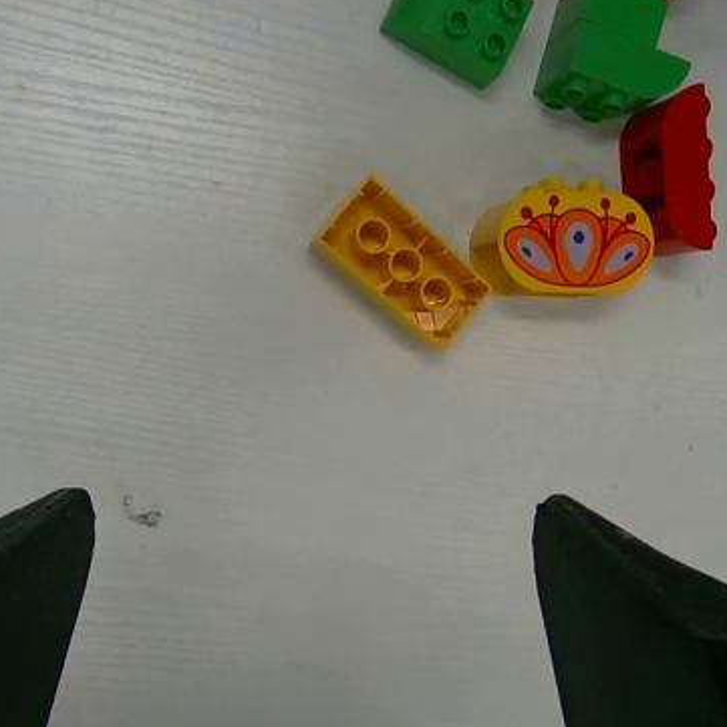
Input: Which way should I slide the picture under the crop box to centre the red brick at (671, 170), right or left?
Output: left
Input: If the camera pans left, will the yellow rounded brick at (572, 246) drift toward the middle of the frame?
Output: no
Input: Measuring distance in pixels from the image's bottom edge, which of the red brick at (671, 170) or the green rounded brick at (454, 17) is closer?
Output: the red brick
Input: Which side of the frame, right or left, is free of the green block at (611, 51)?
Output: left
